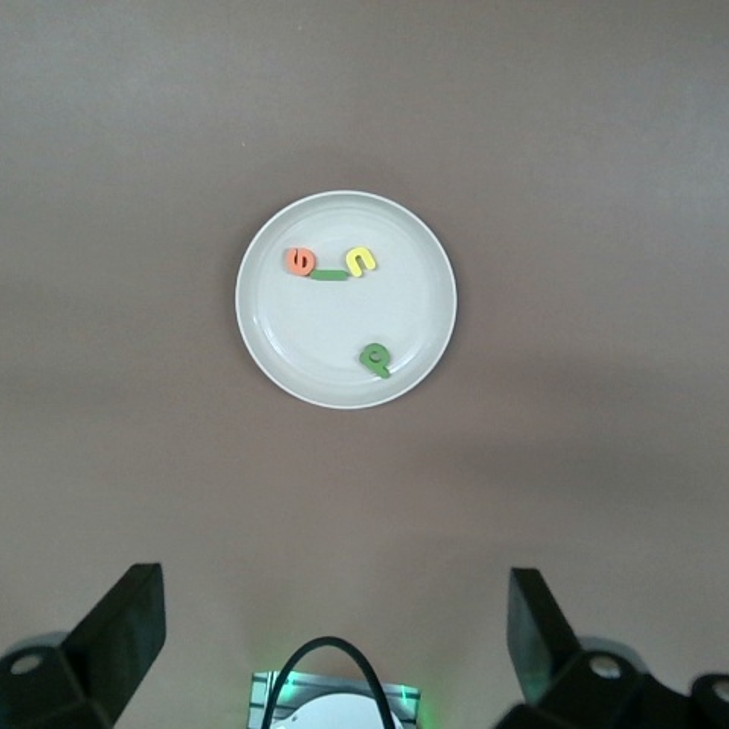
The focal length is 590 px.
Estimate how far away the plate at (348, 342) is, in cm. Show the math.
Actual size ≈ 19.9 cm
Opposite edges: (236, 299), (456, 299)
Apparent size = 456 − 236 = 220 px
Distance from the camera = focal length × actual size ÷ apparent size = 590 × 19.9 ÷ 220 = 53.4 cm
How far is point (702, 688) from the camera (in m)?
0.098
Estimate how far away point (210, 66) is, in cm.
49.5
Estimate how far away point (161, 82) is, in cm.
49.7
